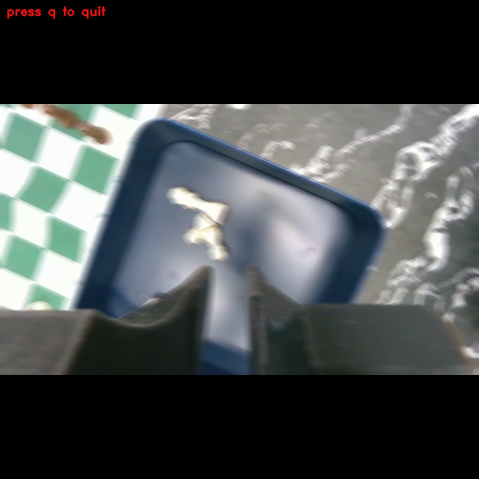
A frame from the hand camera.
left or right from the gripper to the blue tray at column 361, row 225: right
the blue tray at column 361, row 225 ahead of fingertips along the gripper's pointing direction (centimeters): 5.8
